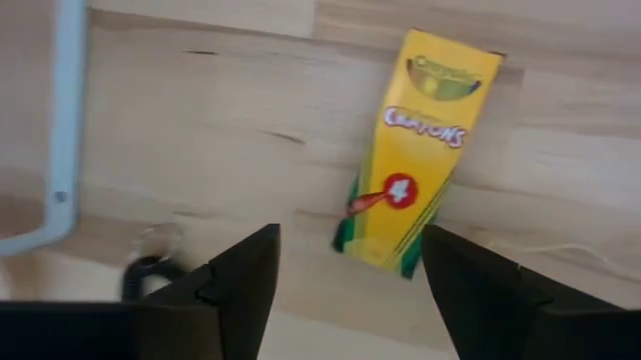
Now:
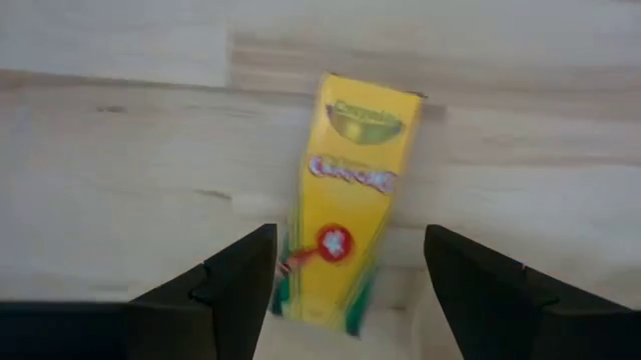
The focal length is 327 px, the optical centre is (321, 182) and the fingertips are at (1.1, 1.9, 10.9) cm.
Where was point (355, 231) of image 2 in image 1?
[422, 181]
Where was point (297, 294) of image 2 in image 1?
[360, 235]
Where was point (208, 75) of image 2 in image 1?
[294, 25]
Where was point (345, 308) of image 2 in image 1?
[402, 252]
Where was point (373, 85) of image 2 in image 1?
[455, 42]
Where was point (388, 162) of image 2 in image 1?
[461, 118]
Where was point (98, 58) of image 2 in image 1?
[194, 4]
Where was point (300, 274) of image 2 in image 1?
[365, 217]
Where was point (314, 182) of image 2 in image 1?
[387, 133]
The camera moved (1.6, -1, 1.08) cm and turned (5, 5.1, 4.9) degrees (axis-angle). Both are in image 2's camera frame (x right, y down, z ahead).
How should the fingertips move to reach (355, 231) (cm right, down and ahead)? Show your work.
Same point in image 1: (422, 181)
Lens distortion: small
Without the rotation = (422, 181) rotated by (-5, -5.1, -4.9) degrees = (392, 202)
Parallax in x = 392 - 355 = 37 px
Pixels from centre = 392 - 321 = 71 px
Depth = (focal length · move right - pixels from centre · move ahead) / parallax = (327 · 1.6 - 71 · 1.08) / 37 = (523.2 - 76.68) / 37 = 446.52 / 37 = 12.1 cm
Right of the camera = (x - centre x) · depth / focal length = (355 - 321) · 12.1 / 327 = 1.3 cm
Down from the camera = (y - centre y) · depth / focal length = (231 - 182) · 12.1 / 327 = 1.8 cm
From the fingertips = (right, down, depth) - fingertips = (1.3, 1.8, 12.1) - (1.1, 1.9, 10.9) = (0.2, -0.1, 1.2) cm
Is that point where the fingertips would close? maybe
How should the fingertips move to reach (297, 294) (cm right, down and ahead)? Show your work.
Same point in image 1: (360, 235)
Lens distortion: small
Without the rotation = (360, 235) rotated by (-5, -5.1, -4.9) degrees = (337, 262)
Parallax in x = 337 - 297 = 40 px
Pixels from centre = 337 - 321 = 16 px
Depth = (focal length · move right - pixels from centre · move ahead) / parallax = (327 · 1.6 - 16 · 1.08) / 40 = (523.2 - 17.28) / 40 = 505.92 / 40 = 12.6 cm
Right of the camera = (x - centre x) · depth / focal length = (297 - 321) · 12.6 / 327 = -0.9 cm
Down from the camera = (y - centre y) · depth / focal length = (294 - 182) · 12.6 / 327 = 4.3 cm
From the fingertips = (right, down, depth) - fingertips = (-0.9, 4.3, 12.6) - (1.1, 1.9, 10.9) = (-2.0, 2.4, 1.7) cm
Is that point where the fingertips would close? no
